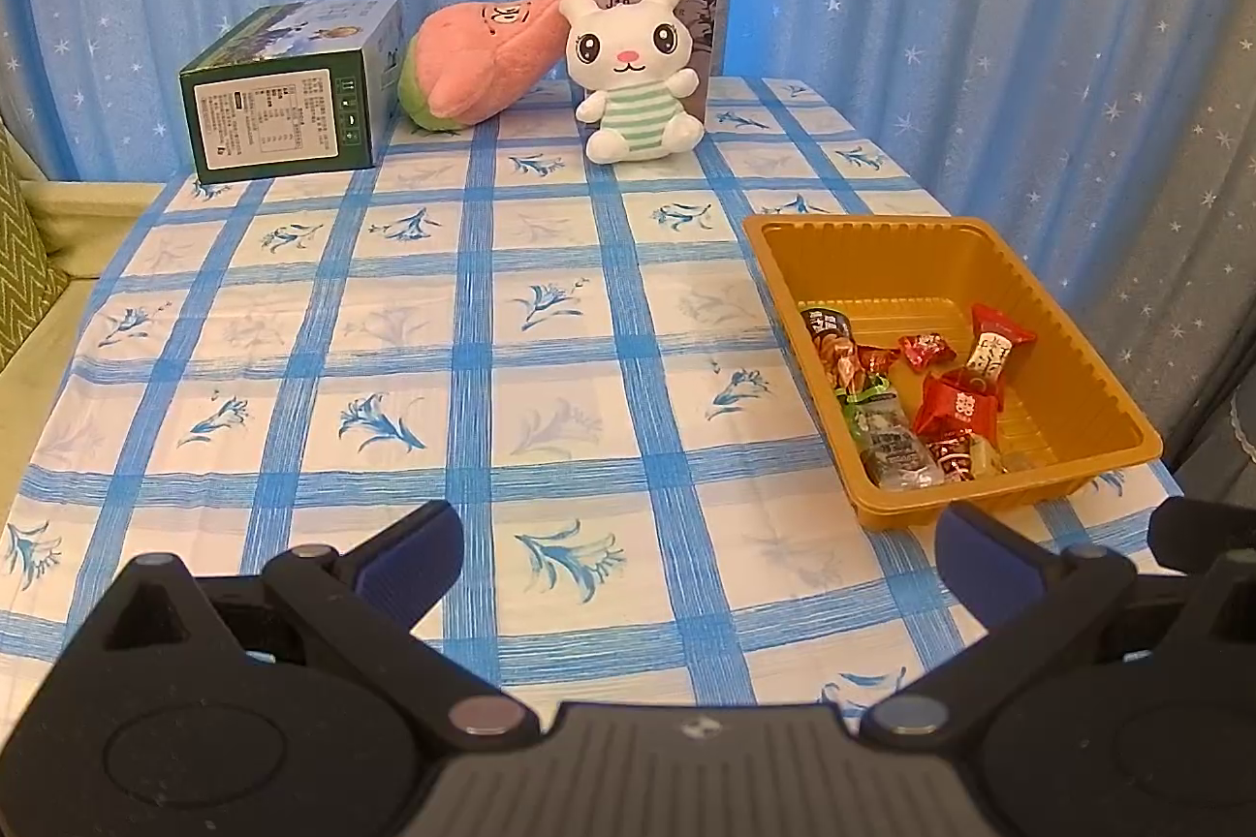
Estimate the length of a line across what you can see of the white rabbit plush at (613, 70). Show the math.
True size ≈ 11.6 cm
Edge pixels: (572, 77), (687, 60)
Size in the image = √((687 − 572)² + (77 − 60)²) = 116 px
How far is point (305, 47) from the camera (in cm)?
60.2
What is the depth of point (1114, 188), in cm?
108.7
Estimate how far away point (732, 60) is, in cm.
99.1
